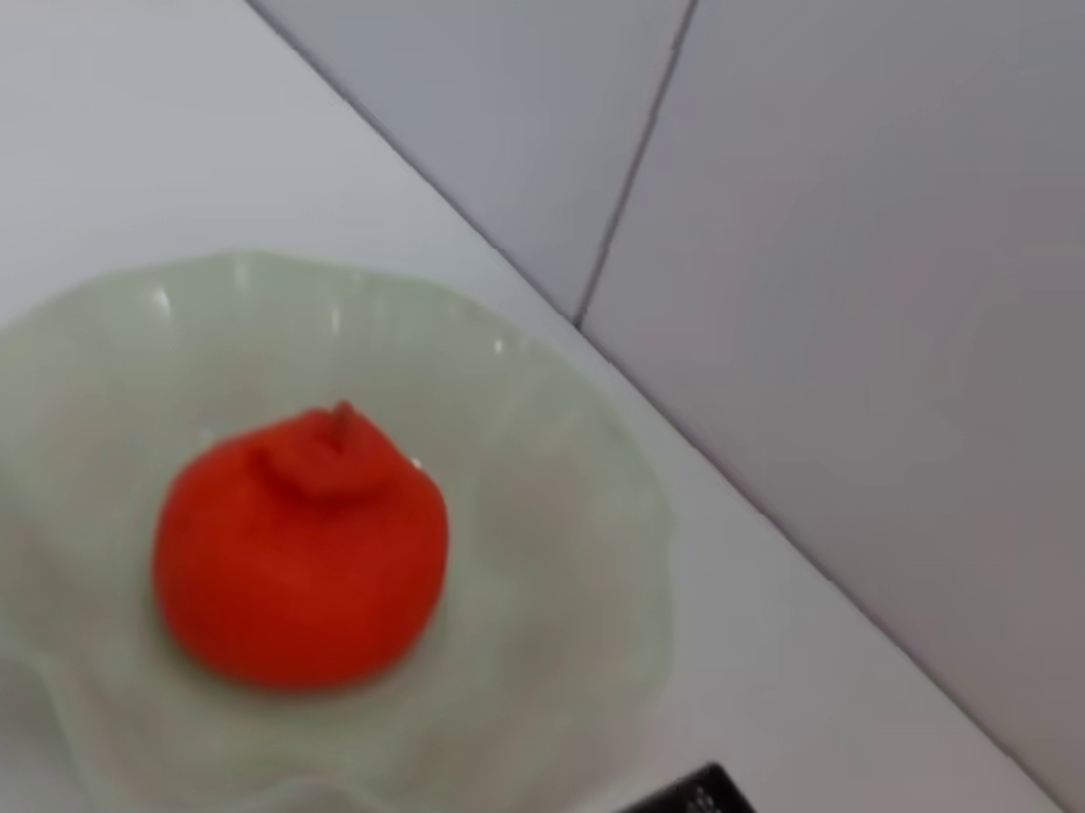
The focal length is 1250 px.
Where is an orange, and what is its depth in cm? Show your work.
Location: (299, 546)
Edge pixels: (161, 606), (445, 506)
Apparent size = sqrt((445 - 161)**2 + (606 - 506)**2) = 301 px
Physical size ~ 8.3 cm
Depth = focal length * physical size / apparent size = 1250 * 8.3 / 301 = 34.5 cm
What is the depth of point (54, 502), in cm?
36.9
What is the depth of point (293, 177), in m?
0.58
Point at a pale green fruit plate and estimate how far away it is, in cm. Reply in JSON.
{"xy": [579, 475], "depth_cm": 42.4}
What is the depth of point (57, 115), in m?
0.56
